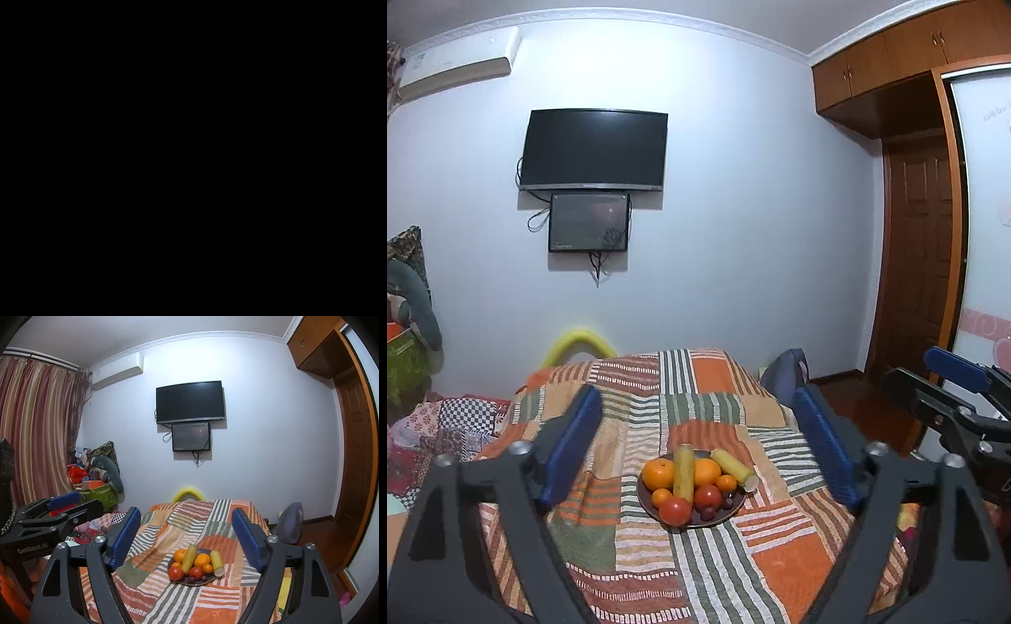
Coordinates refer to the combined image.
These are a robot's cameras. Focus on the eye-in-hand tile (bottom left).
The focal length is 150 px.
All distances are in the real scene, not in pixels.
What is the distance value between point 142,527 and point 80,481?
1.314m

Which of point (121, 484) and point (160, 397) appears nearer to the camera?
point (160, 397)

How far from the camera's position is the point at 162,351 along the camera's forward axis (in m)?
1.398

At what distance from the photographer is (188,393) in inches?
54.39

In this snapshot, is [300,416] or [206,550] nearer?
[206,550]

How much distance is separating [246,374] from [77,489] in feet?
7.836

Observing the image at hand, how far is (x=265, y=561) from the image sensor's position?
0.067m

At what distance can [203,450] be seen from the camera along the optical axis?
1467 mm

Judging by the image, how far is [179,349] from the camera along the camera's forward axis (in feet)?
4.434

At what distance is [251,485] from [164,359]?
1.844m

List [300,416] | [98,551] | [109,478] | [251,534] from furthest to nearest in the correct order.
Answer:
1. [109,478]
2. [300,416]
3. [251,534]
4. [98,551]

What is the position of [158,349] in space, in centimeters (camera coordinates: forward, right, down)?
(139.7, -34.4, -162.4)

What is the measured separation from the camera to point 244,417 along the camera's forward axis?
4.496 ft

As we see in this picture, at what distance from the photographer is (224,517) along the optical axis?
0.769 m

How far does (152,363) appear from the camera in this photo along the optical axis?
1.454 meters

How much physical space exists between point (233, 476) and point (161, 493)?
0.851m

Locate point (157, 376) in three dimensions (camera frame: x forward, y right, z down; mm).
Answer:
(1479, -335, -1173)
